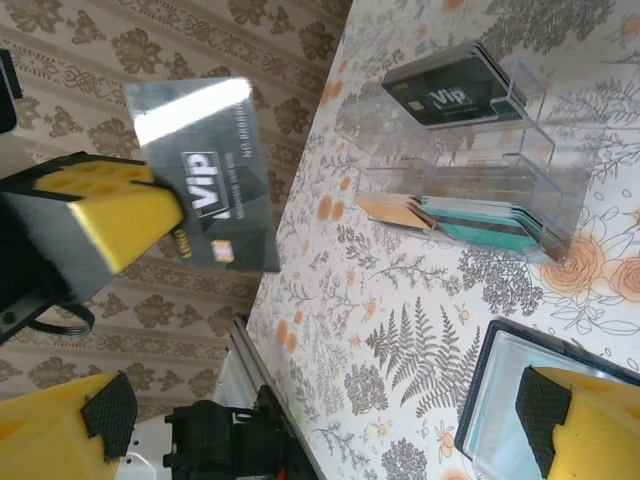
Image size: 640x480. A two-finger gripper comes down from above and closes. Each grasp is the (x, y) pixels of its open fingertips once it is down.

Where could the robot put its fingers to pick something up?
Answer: [[416, 140], [485, 36]]

